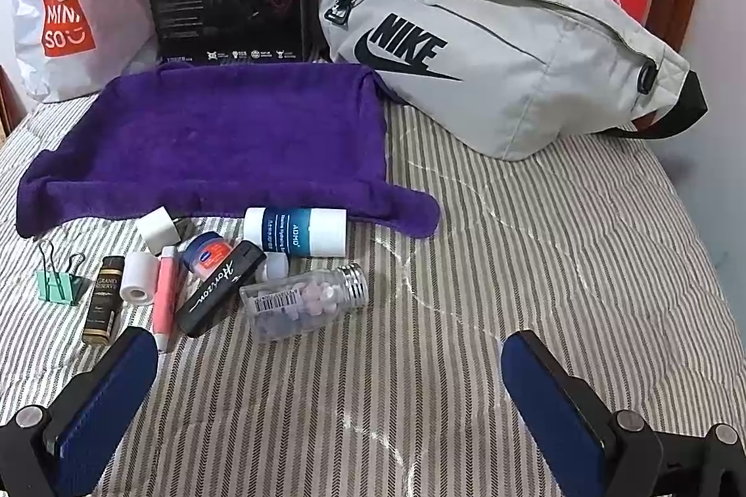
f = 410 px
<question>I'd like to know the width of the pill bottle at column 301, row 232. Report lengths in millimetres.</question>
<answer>Around 34 mm across.</answer>
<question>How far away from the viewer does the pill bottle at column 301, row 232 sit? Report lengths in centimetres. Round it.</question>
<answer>Estimated at 28 cm.</answer>
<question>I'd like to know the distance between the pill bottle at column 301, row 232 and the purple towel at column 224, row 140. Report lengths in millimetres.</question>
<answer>169 mm</answer>
